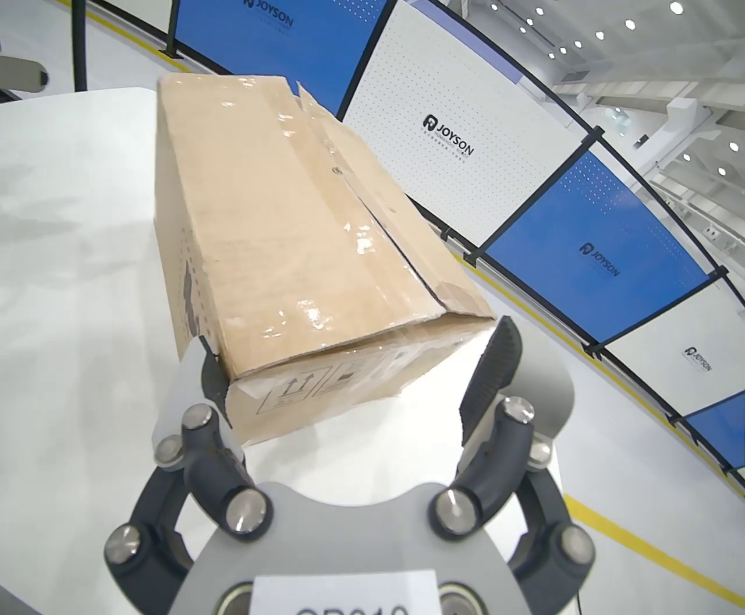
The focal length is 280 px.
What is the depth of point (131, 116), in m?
0.43
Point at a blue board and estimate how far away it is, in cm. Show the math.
Pixel: (588, 246)
Opposite edges: (554, 305), (650, 212)
Apparent size = √((650 - 554)² + (305 - 212)²) = 134 px
Actual size ≈ 96.7 cm
Distance = focal length · actual size / apparent size = 280 · 96.7 / 134 = 202.1 cm
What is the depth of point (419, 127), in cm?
197.0
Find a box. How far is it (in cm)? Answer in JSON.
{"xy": [311, 274], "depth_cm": 15.6}
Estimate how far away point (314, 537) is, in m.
0.06
